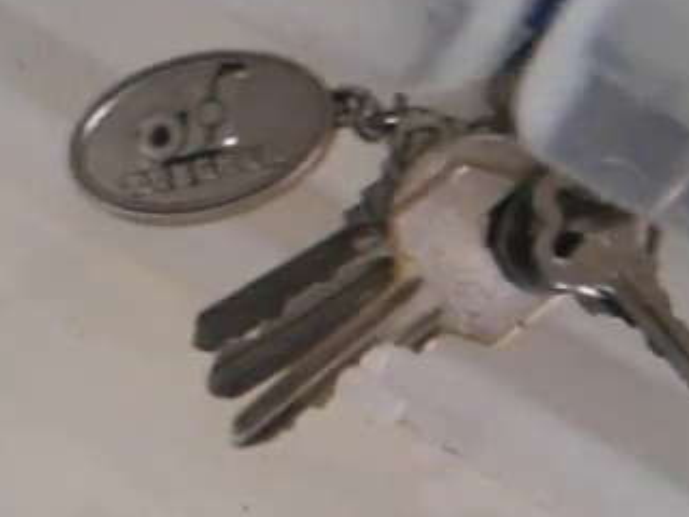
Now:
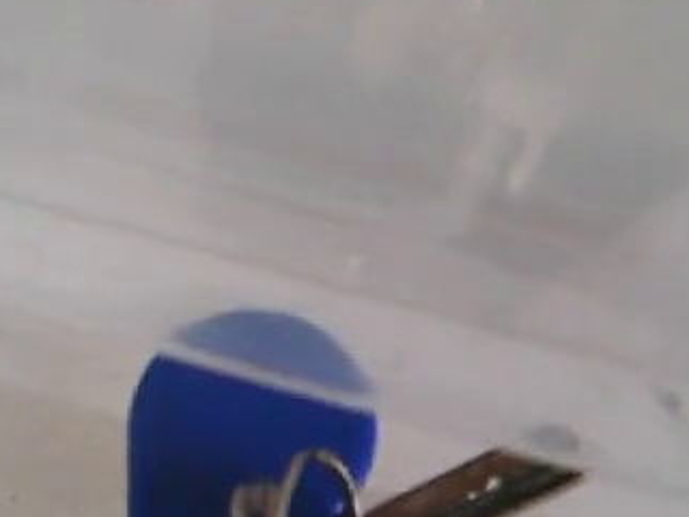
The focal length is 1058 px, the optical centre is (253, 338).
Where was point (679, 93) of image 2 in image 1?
out of view
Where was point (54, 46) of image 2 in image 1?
out of view
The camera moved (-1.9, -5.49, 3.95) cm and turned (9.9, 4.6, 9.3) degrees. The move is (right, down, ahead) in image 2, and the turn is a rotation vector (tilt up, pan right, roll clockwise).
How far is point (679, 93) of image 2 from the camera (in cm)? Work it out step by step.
Match in image 1: out of view, so can't triangulate
Depth by eye ≈ 24.0 cm
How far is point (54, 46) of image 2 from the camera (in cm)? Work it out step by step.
Match in image 1: out of view, so can't triangulate
Depth by eye ≈ 25.0 cm
